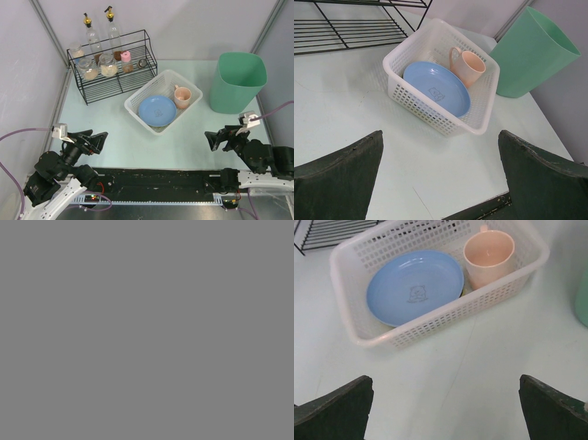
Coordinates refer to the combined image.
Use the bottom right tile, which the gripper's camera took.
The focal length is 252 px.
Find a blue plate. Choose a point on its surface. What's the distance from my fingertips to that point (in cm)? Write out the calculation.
Where the fingertips would meet: pixel (445, 381), depth ~ 14.9 cm
Blue plate: pixel (414, 284), depth ~ 52.3 cm
Ahead = object depth - fingertip depth = 52.3 - 14.9 = 37.4 cm
Right of the fingertips ~ -6.7 cm
Down from the fingertips ~ -16.0 cm
Distance = sqrt(ahead**2 + right**2 + down**2) = sqrt(37.4**2 + (-6.7)**2 + (-16.0)**2) = 41.2 cm
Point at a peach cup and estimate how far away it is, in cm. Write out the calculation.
Pixel: (488, 249)
Edges: (466, 265), (514, 240)
Span in pixels = sqrt((514 - 466)**2 + (265 - 240)**2) = 54 px
Physical span ~ 9.2 cm
Depth = focal length * physical span / span in pixels = 252 * 9.2 / 54 = 42.9 cm
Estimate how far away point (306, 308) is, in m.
0.590
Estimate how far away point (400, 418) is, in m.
0.430
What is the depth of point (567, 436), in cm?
9.0
